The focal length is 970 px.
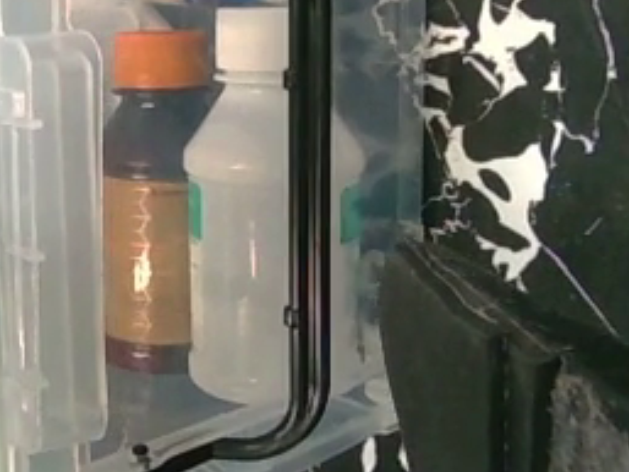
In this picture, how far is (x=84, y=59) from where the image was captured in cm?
15.0

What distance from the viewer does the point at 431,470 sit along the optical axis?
131 millimetres

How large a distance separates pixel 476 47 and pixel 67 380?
0.419 feet

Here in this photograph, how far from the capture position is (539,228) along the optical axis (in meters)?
0.232

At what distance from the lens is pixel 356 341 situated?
25.8 centimetres

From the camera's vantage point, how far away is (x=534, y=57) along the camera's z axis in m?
0.224

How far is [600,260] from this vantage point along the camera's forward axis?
0.731 feet

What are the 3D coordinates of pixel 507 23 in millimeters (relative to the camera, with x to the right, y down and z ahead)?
(43, -49, 226)

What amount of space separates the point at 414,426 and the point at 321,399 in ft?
0.211

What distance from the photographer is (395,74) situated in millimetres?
250

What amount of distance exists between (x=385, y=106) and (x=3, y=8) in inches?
4.94

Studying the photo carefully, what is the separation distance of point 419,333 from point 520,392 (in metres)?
0.033

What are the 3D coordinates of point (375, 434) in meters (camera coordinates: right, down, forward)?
(0.016, 0.055, 0.281)

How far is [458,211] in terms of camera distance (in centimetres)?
24.7

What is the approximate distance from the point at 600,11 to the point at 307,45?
0.068 m

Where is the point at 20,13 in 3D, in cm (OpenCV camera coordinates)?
(-4.7, -3.5, 14.7)

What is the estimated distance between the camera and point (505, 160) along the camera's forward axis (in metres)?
0.234
